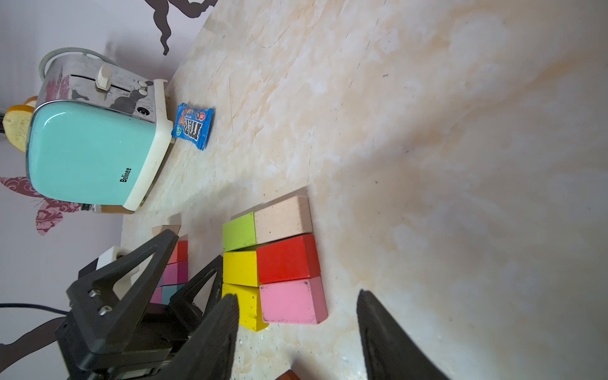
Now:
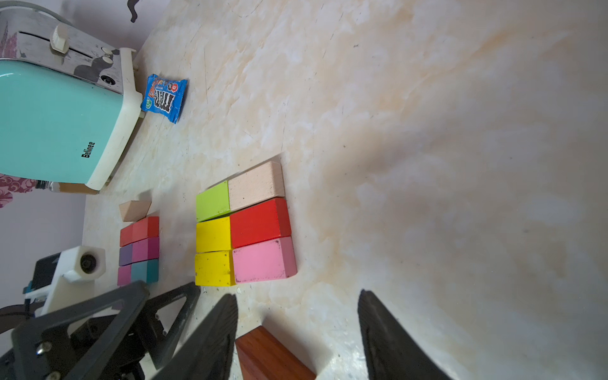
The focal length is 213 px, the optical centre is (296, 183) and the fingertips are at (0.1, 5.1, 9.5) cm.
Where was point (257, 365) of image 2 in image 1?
out of view
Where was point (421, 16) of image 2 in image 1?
[461, 43]
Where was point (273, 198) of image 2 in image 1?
[300, 235]
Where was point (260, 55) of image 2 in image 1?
[284, 84]
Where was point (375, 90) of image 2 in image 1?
[409, 123]
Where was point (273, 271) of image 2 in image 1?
[303, 314]
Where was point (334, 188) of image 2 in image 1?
[366, 227]
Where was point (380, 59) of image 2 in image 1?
[413, 90]
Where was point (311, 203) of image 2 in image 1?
[341, 241]
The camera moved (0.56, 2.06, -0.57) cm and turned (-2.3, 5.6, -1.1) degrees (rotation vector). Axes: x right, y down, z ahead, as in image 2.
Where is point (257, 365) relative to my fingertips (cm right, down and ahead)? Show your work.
Match in image 1: out of view, so can't triangulate
Estimated depth: about 15.1 cm
Right of the camera: about -2.8 cm
Down from the camera: about 12.1 cm
Offset = (right, down, depth) - fingertips = (-2.8, 12.1, 15.1) - (0.1, 5.1, 9.5) = (-2.9, 7.0, 5.6) cm
Between the fingers? no
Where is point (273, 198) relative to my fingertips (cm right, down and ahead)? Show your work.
Match in image 1: (300, 235)
Lens distortion: small, but non-square pixels can throw off triangulation
Estimated depth: about 18.6 cm
Right of the camera = (x - centre x) * depth / focal length = (273 - 296) * 18.6 / 213 = -2.0 cm
Down from the camera = (y - centre y) * depth / focal length = (198 - 183) * 18.6 / 213 = 1.3 cm
Offset = (right, down, depth) - fingertips = (-2.0, 1.3, 18.6) - (0.1, 5.1, 9.5) = (-2.1, -3.8, 9.1) cm
Between the fingers? no
